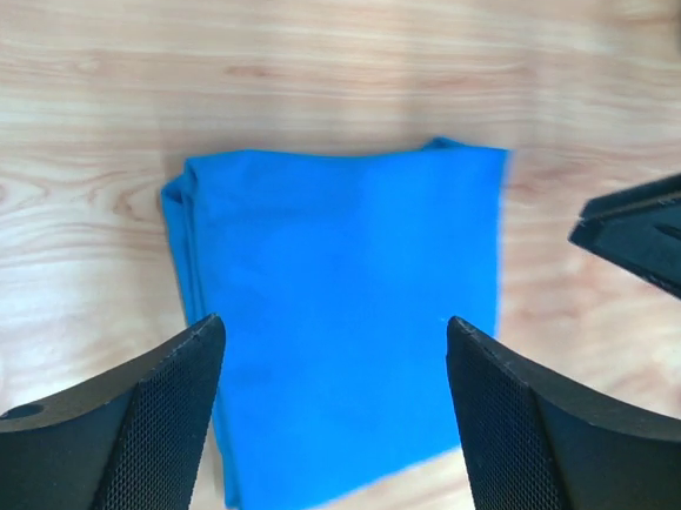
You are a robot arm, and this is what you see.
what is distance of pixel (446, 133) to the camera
329 mm
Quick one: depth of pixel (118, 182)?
241 mm
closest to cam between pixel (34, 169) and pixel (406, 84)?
Pixel (34, 169)
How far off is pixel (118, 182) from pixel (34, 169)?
38 mm
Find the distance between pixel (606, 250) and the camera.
214 mm
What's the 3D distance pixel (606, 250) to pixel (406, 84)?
168 mm
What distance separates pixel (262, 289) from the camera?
258 mm
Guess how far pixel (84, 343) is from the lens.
241 mm
